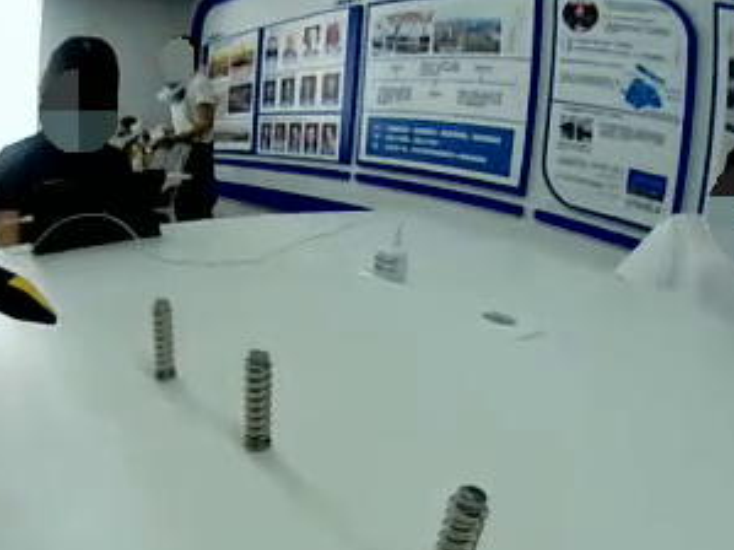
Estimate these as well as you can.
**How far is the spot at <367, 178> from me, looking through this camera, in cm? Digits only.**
319.2

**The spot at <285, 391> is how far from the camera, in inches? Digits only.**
13.9

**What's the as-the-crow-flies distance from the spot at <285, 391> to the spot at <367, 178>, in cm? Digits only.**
292.2

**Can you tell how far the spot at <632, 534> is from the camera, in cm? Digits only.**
23.5

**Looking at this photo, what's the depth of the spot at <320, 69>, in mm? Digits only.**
3369

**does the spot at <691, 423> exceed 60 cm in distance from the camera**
no

